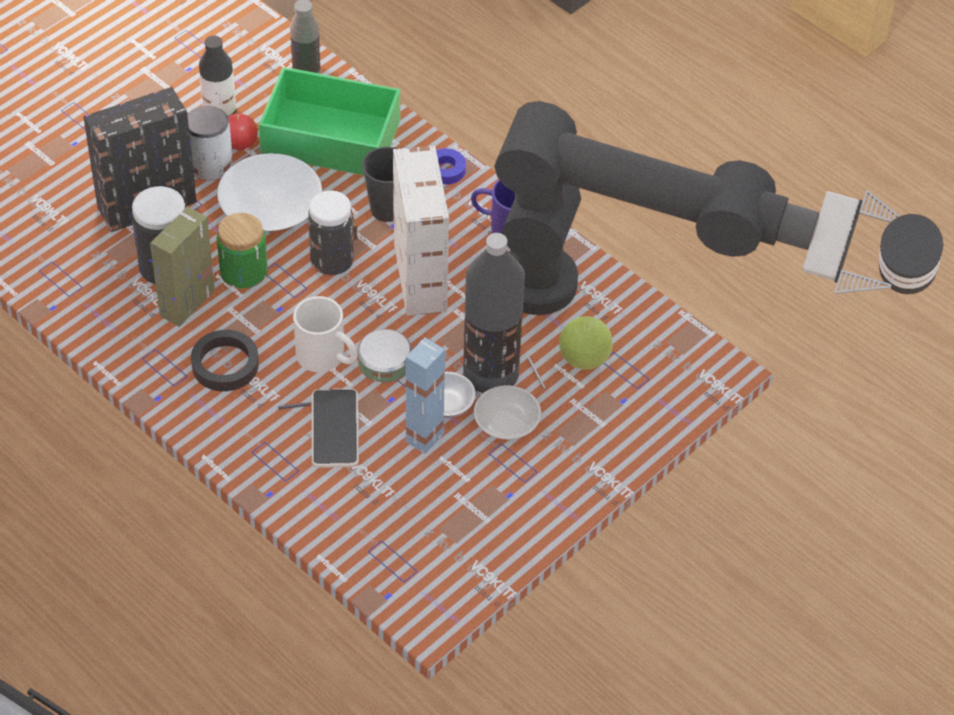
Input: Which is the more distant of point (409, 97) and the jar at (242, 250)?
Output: point (409, 97)
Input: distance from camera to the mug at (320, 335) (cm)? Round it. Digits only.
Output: 360
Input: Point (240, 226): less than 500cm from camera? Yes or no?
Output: Yes.
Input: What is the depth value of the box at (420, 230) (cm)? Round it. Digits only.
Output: 359
